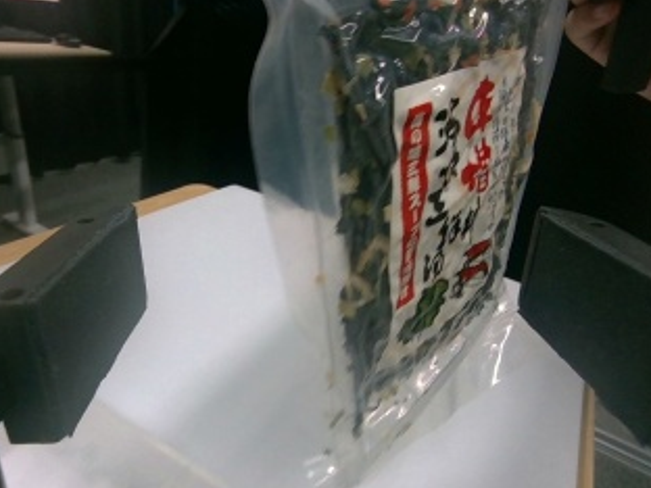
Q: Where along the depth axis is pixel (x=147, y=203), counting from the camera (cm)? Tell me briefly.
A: 63.6 cm, roughly.
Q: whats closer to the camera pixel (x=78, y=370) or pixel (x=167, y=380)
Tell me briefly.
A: Closer: pixel (x=78, y=370)
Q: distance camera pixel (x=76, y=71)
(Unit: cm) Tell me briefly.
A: Pixel (x=76, y=71) sits about 119.5 cm away.
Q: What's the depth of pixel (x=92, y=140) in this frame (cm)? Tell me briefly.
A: Its depth is about 240.3 cm.
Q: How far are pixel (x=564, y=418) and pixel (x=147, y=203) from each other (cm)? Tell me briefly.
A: Somewhere around 55.5 cm.
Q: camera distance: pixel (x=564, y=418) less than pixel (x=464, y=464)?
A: no
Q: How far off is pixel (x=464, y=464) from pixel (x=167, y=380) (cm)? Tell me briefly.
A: Close to 21.6 cm.
